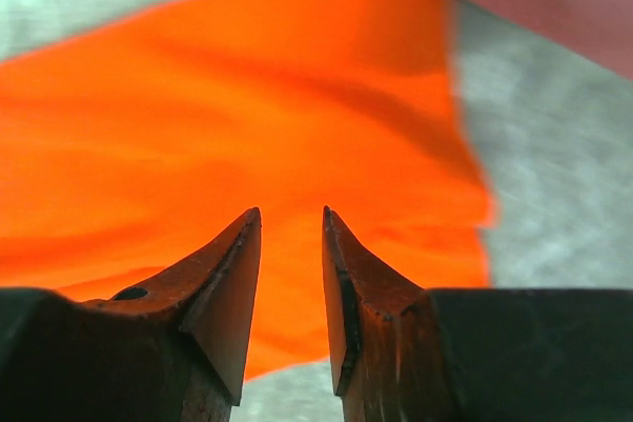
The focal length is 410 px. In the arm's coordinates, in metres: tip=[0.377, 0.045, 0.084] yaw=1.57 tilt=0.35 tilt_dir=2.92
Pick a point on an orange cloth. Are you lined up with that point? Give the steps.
Orange cloth: at (288, 91)
Where the gripper would land: (284, 132)
Error right in the picture ≈ 0.002 m
Error up in the picture ≈ 0.022 m
Picture right, in the arm's axes = (cos(yaw), sin(yaw)) = (cos(1.57), sin(1.57)) = (0.001, 1.000)
Picture up, in the arm's axes = (-sin(yaw), cos(yaw)) = (-1.000, 0.001)
Move = error right × picture right + error up × picture up = 0.002 × (0.001, 1.000) + 0.022 × (-1.000, 0.001) = (-0.022, 0.002) m
Target = tip + move = (0.377, 0.045) + (-0.022, 0.002) = (0.355, 0.047) m
Distance to move = √((-0.022)² + 0.002²) = 0.022 m
Lined up (within 0.02 m)? 0.022 ≥ 0.02, so no
